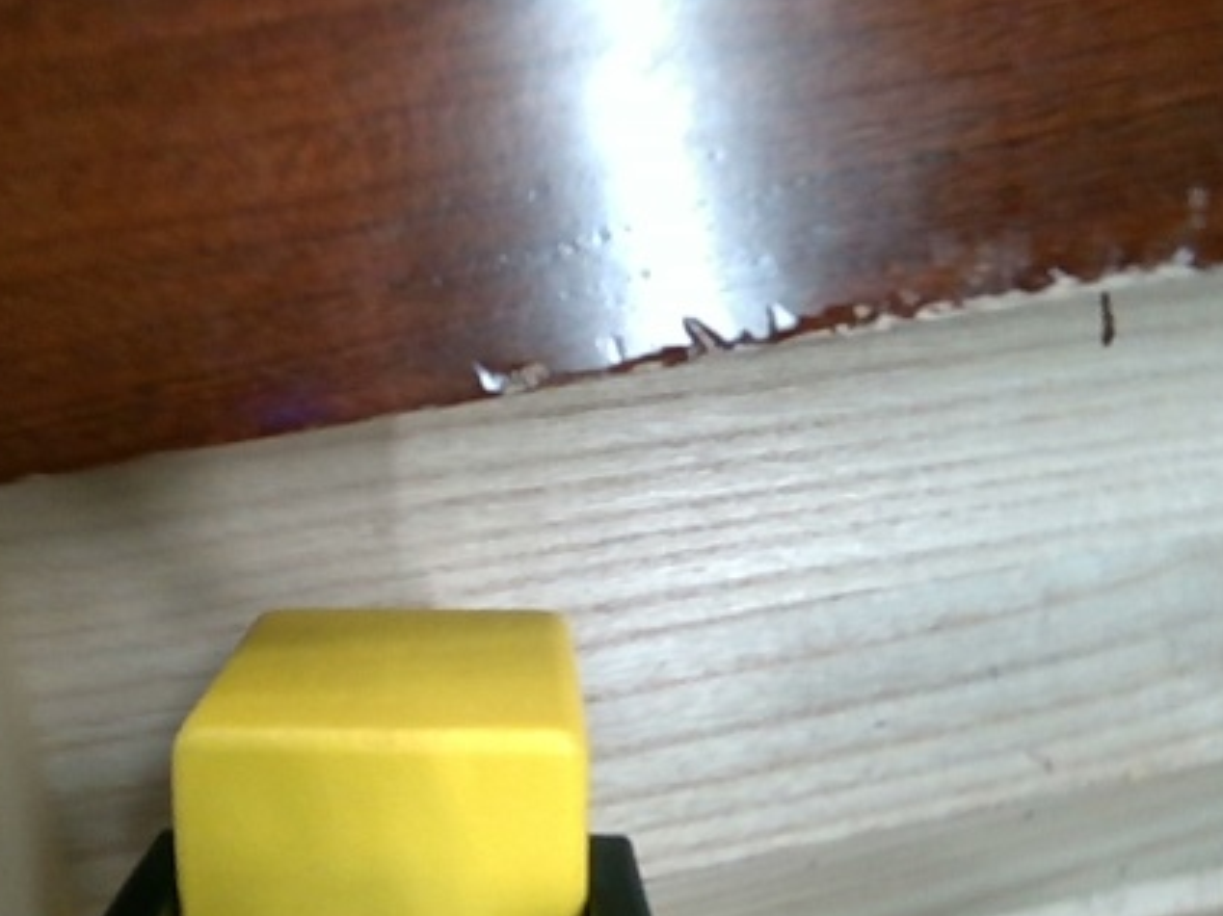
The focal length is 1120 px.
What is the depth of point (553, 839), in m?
0.13
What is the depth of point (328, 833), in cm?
12.8
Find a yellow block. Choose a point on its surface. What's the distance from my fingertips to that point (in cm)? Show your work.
Where the fingertips would meet: at (398, 897), depth ≈ 16.4 cm
Yellow block: at (380, 761), depth ≈ 12.7 cm
Forward = object depth - fingertip depth = 12.7 - 16.4 = -3.7 cm
Right of the fingertips ≈ 0.0 cm
Down from the fingertips ≈ -2.9 cm
Total distance = √(forward² + right² + down²) = √((-3.7)² + 0.0² + (-2.9)²) = 4.7 cm
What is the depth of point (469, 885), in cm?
12.9
